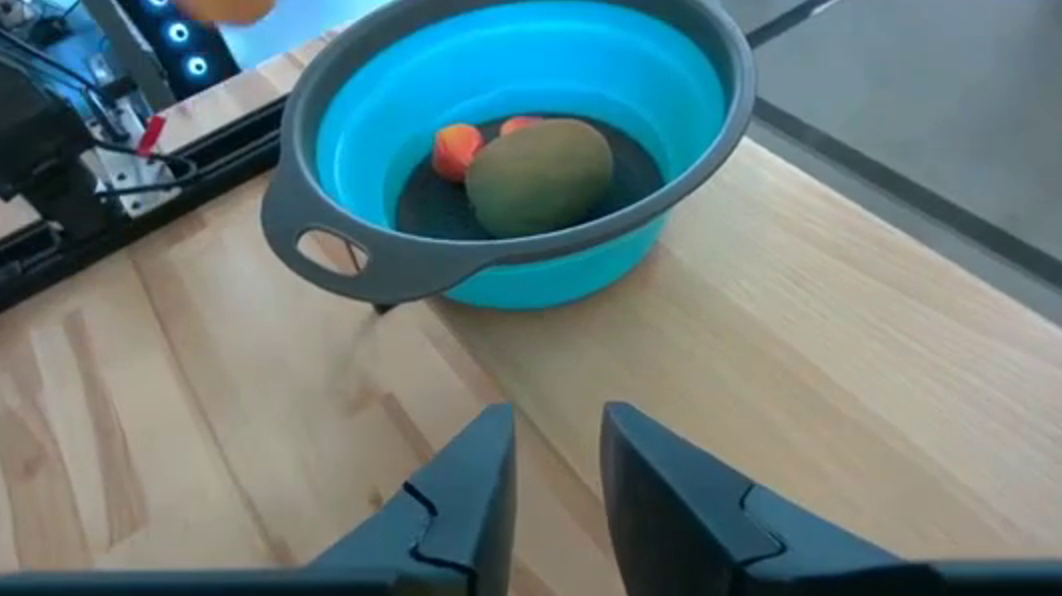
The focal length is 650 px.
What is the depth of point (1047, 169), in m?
1.628
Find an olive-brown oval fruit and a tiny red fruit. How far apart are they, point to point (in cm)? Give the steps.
Olive-brown oval fruit: pixel (543, 173), depth ≈ 28.8 cm
Tiny red fruit: pixel (455, 151), depth ≈ 33.7 cm
Difference across the image ≈ 4.9 cm
Depth difference = 33.7 - 28.8 = 4.9 cm
Total distance = √(difference across the image² + depth difference²) = √(4.9² + 4.9²) = 6.9 cm
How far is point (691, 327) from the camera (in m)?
0.290
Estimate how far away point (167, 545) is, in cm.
42.1
